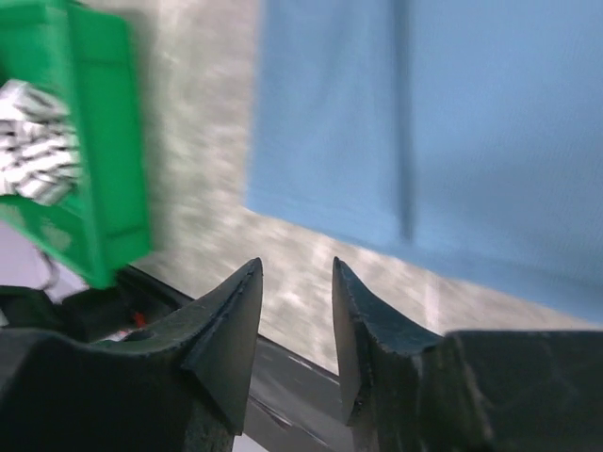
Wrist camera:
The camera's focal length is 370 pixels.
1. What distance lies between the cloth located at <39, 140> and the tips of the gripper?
0.379 m.
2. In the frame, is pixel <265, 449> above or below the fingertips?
Below.
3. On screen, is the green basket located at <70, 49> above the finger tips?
Yes.
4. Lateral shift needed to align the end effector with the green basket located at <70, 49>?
0.170 m left.
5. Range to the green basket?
0.267 m.
